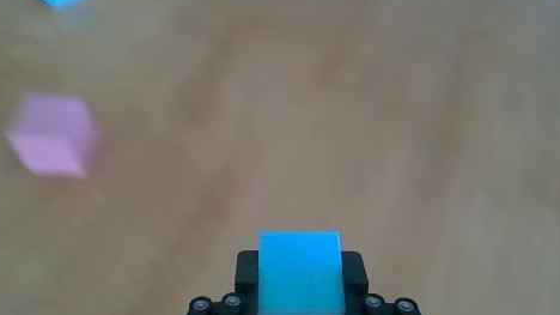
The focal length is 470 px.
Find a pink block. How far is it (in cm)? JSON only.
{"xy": [50, 133], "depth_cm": 23.8}
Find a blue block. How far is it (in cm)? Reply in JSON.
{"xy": [300, 298], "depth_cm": 15.1}
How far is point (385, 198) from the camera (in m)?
0.26
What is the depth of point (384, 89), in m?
0.31
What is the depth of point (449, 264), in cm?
23.4
